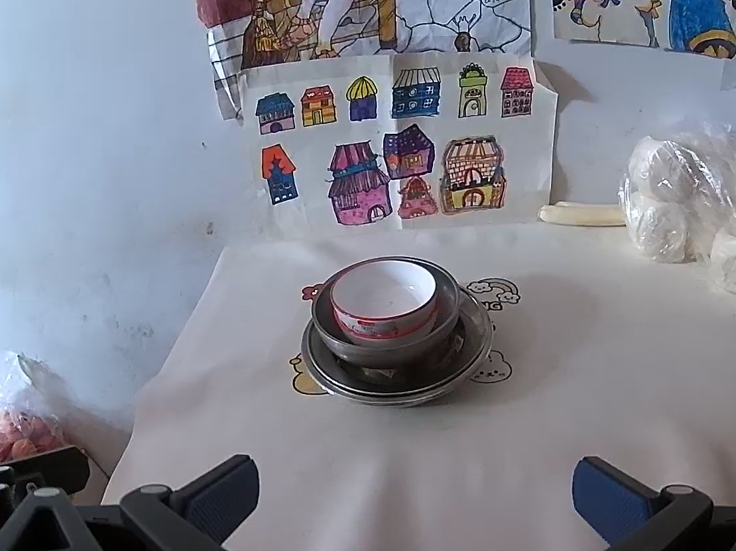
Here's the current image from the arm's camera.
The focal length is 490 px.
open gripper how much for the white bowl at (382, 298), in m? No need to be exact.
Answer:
0.08 metres
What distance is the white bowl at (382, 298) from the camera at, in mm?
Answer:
395 millimetres
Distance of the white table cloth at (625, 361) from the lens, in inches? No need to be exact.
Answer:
16 inches
